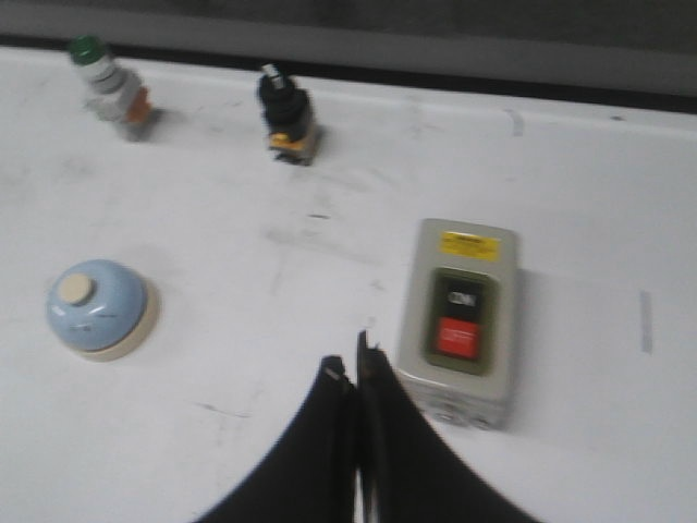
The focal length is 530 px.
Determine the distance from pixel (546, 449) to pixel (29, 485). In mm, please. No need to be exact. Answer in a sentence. Between pixel (546, 449) and pixel (29, 485), the distance is 283 millimetres.
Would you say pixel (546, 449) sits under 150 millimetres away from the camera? No
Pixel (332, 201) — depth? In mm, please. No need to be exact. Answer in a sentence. In camera coordinates, pixel (332, 201) has a depth of 379 millimetres.
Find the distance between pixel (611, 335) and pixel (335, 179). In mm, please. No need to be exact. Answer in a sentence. The straight-line distance between pixel (611, 335) and pixel (335, 179) is 204 millimetres.
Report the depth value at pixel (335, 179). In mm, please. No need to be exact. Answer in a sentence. The camera sees pixel (335, 179) at a depth of 388 millimetres.
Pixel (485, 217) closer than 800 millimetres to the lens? Yes
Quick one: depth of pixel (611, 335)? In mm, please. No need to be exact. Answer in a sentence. The estimated depth of pixel (611, 335) from the camera is 311 millimetres.
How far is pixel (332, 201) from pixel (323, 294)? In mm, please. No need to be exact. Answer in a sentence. From pixel (332, 201) to pixel (323, 294) it is 73 millimetres.
